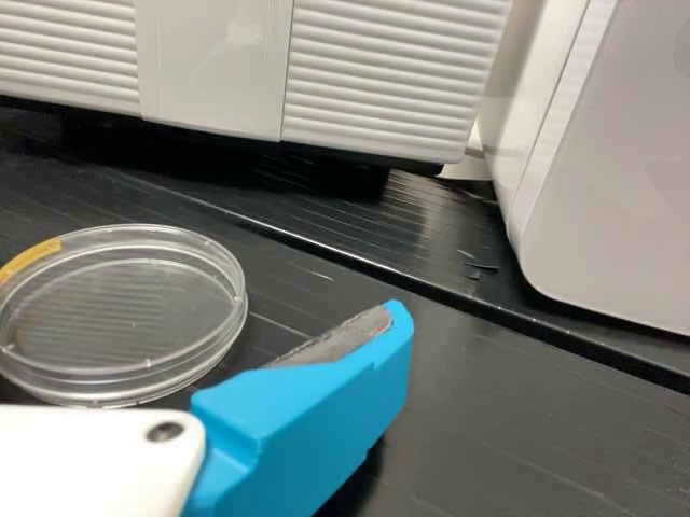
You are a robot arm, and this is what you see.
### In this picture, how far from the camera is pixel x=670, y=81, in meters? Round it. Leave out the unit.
0.18

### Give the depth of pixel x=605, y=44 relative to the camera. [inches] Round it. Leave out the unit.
7

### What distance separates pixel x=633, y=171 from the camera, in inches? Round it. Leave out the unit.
8

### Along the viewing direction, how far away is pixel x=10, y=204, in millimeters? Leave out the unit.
237

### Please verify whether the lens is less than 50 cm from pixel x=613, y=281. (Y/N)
Y

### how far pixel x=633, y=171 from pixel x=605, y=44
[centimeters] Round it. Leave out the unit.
5

